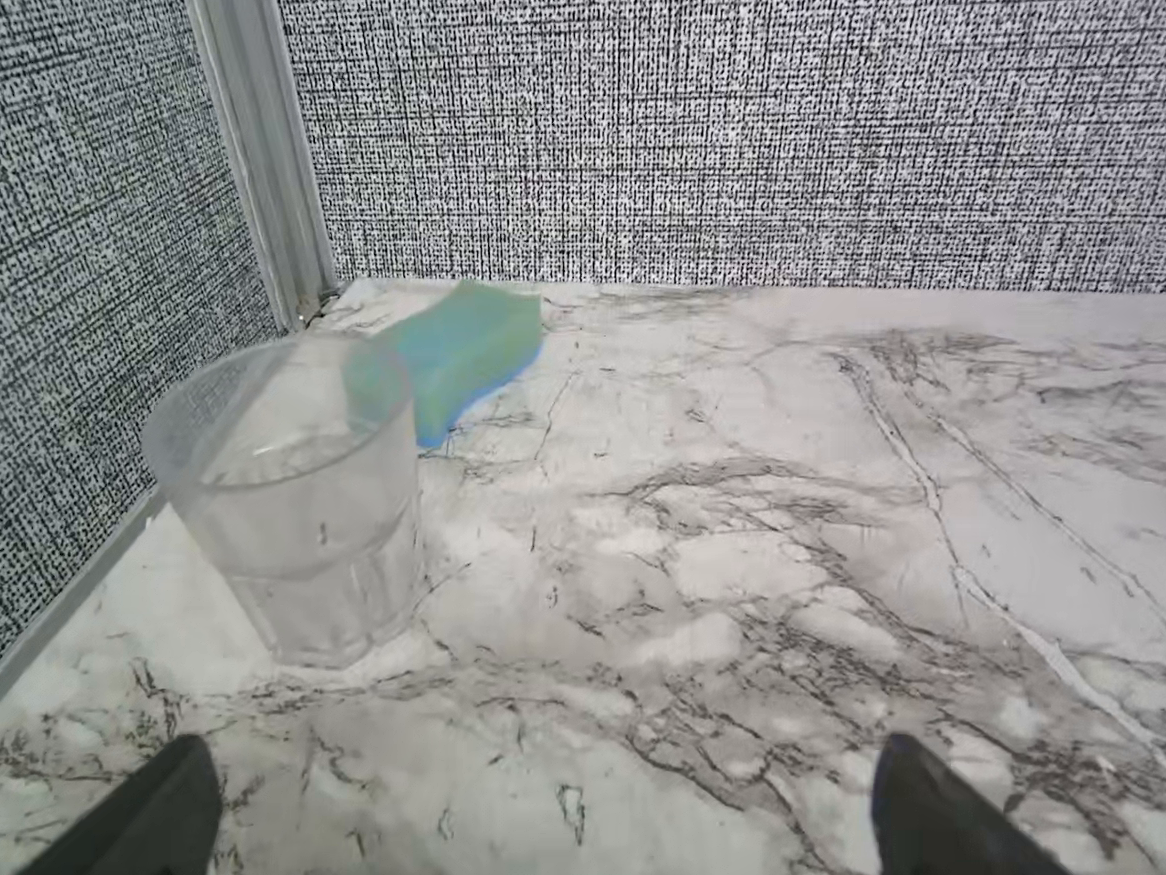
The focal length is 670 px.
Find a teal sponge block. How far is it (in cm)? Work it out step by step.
Pixel: (460, 350)
Opposite edges: (411, 315), (483, 396)
Apparent size = √((483 - 411)² + (396 - 315)²) = 108 px
Actual size ≈ 6.0 cm
Distance from the camera = focal length · actual size / apparent size = 670 · 6.0 / 108 = 37.2 cm
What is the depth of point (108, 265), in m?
0.374
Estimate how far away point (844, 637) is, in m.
0.242
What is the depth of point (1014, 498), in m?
0.293
